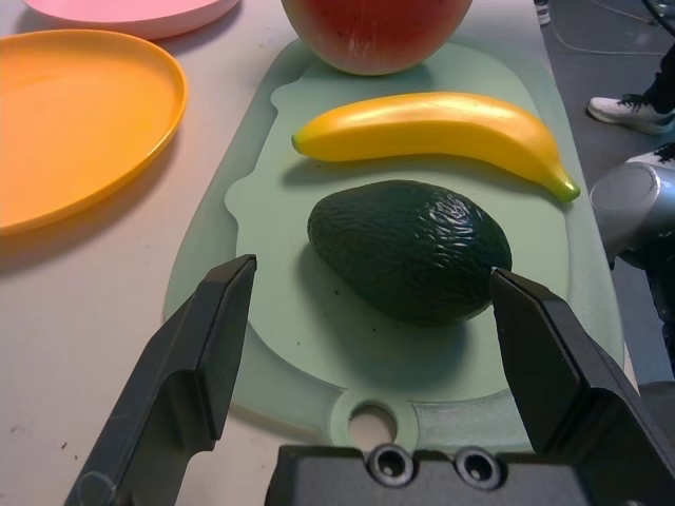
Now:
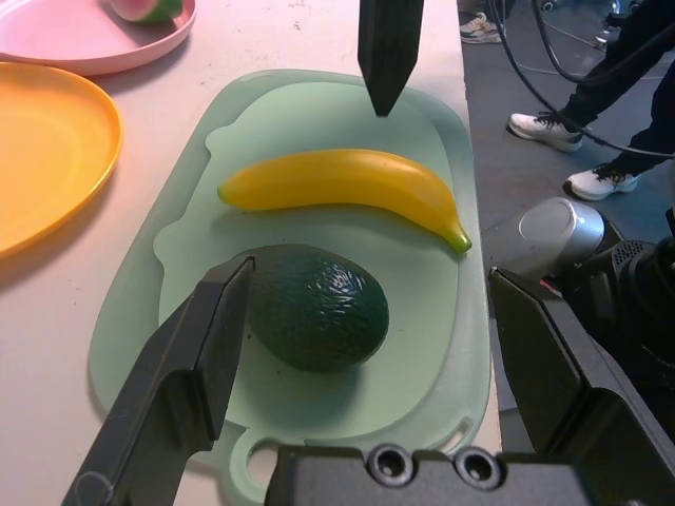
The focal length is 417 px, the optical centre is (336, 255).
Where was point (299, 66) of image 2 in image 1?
hidden
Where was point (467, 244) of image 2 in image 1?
[575, 191]
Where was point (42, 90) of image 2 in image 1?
[103, 55]
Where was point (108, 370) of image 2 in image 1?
hidden
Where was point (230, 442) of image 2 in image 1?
[328, 404]
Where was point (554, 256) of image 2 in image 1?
[633, 227]
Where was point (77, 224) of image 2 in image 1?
[144, 182]
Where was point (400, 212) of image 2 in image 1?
[493, 159]
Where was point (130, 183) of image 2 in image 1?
[195, 142]
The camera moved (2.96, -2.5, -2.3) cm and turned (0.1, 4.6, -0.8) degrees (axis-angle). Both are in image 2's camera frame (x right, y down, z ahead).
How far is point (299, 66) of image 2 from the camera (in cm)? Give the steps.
Same point in image 1: hidden, so can't triangulate
Depth by eye ≈ 38.6 cm
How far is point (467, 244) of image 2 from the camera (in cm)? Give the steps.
Same point in image 1: (575, 191)
Lens distortion: small
Corrected for the turn = (575, 191) rotated by (-0.1, -4.6, 0.8) degrees = (533, 197)
Shift in x = 533 − 467 = 66 px
Pixels from centre = 533 − 336 = 197 px
Depth = (focal length × move right − pixels from centre × move ahead) / shift = (417 × 2.96 − 197 × (-2.3)) / 66 = (1234.32 − (-453.1)) / 66 = 1687.42 / 66 = 25.6 cm
